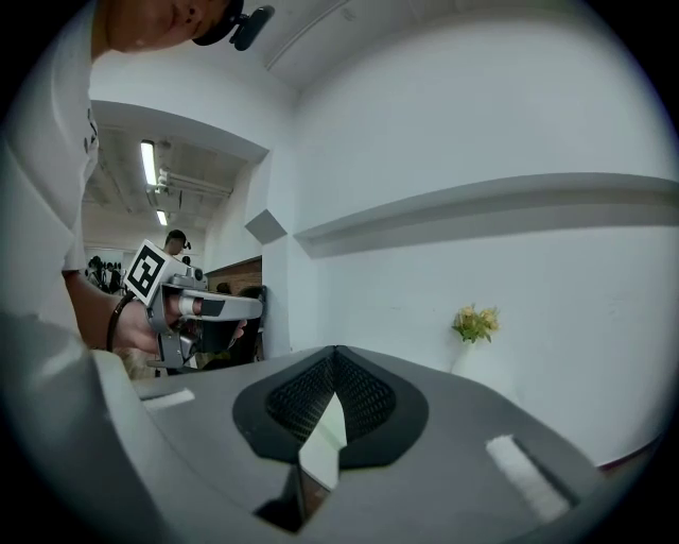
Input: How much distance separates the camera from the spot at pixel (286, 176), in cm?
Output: 100.7 cm
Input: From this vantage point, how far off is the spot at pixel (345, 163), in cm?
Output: 76.7 cm
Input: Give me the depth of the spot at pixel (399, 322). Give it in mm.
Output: 716 mm
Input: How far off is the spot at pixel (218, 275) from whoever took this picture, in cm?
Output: 325.0 cm
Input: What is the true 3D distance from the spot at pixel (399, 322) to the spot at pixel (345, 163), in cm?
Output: 86.3 cm
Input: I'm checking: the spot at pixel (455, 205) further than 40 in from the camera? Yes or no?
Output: no
